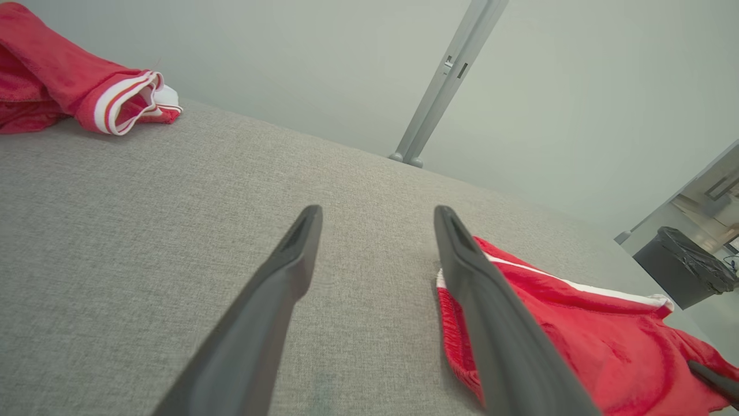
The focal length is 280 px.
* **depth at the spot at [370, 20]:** 0.556 metres
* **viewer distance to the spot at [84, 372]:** 0.127 metres
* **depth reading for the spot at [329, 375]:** 0.168 metres
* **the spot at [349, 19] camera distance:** 0.552 metres
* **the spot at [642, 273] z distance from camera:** 0.483 metres
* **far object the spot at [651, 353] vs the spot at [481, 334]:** The spot at [651, 353]
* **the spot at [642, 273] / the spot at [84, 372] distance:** 0.722 metres
